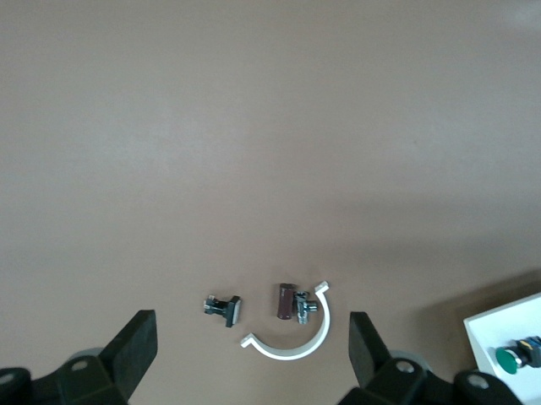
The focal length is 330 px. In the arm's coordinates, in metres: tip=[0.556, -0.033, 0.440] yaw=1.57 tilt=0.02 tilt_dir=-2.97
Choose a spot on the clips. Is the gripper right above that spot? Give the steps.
Clips: at (292, 301)
Spot straight below the gripper: (268, 222)
Error right in the image ~ 0.040 m
Error up in the image ~ -0.143 m
Image right, in the arm's axes = (cos(yaw), sin(yaw)) = (cos(1.57), sin(1.57)) = (0.001, 1.000)
Image up, in the arm's axes = (-sin(yaw), cos(yaw)) = (-1.000, 0.001)
Move = error right * image right + error up * image up = 0.040 * (0.001, 1.000) + (-0.143) * (-1.000, 0.001) = (0.143, 0.040) m
New position = tip + move = (0.556, -0.033) + (0.143, 0.040) = (0.699, 0.007) m
Distance to move = sqrt(0.143**2 + 0.040**2) = 0.148 m
Lined up (within 0.02 m)? 0.148 >= 0.02, so no
